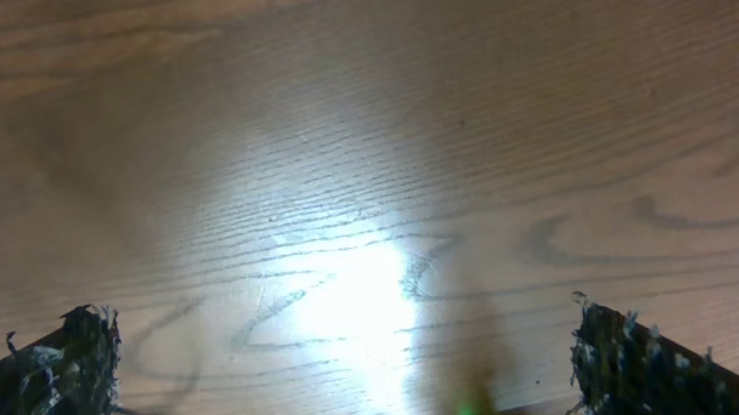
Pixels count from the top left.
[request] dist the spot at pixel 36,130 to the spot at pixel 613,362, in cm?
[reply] 35.1 centimetres.
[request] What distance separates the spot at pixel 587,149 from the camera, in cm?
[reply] 31.6 centimetres.
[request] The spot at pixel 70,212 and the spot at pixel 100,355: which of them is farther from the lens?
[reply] The spot at pixel 70,212.
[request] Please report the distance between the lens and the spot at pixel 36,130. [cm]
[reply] 29.5 centimetres.
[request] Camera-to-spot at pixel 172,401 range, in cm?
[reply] 38.7 centimetres.
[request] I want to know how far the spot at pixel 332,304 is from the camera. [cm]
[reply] 35.5 centimetres.
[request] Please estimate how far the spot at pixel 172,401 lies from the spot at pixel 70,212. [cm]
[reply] 18.1 centimetres.
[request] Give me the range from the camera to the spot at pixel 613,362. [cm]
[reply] 8.2 centimetres.
